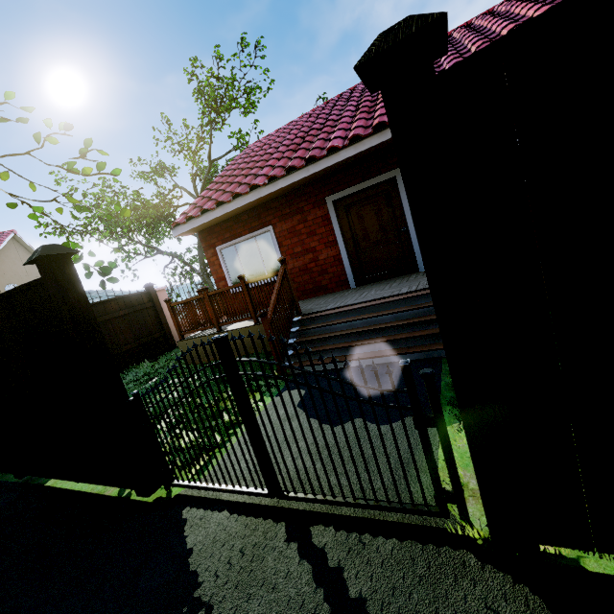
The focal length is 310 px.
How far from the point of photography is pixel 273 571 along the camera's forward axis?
2.02m

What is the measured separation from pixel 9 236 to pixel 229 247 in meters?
21.4

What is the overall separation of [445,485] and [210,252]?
330 inches

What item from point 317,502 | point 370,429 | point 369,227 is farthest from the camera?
point 369,227

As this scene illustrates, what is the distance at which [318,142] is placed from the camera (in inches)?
274

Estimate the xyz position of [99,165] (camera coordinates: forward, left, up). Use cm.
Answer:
(191, 129, 88)

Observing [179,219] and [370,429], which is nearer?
[370,429]

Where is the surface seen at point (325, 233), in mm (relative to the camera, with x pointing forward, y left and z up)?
(7473, -455, 1786)

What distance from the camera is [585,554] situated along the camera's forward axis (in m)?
1.60

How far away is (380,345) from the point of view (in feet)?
15.3

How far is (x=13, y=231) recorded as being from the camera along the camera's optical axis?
2114 cm

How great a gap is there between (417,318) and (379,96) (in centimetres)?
584

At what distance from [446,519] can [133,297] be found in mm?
10127

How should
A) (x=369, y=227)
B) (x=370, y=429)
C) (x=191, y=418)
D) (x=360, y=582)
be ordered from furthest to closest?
(x=369, y=227)
(x=191, y=418)
(x=370, y=429)
(x=360, y=582)

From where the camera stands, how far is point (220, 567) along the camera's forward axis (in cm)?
216

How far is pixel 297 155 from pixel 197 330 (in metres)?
4.71

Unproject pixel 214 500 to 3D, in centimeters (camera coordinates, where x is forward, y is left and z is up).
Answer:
(286, 86, -180)

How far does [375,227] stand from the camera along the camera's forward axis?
7016mm

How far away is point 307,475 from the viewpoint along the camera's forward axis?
7.70 feet

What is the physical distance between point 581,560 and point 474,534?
1.61 feet

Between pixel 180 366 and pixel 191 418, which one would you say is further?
pixel 191 418

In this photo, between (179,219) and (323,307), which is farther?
(179,219)

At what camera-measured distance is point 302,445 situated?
3.21 m
